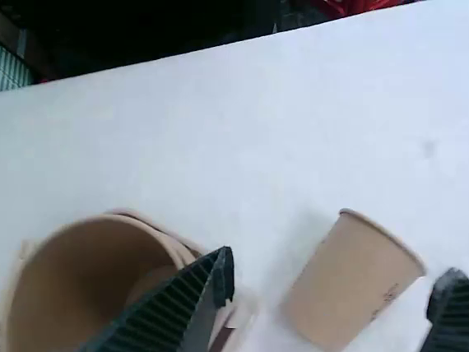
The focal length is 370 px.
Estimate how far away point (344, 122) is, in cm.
33.8
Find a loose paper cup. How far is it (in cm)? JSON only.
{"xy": [355, 280], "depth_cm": 23.9}
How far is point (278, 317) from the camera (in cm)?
29.9
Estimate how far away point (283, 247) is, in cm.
31.4
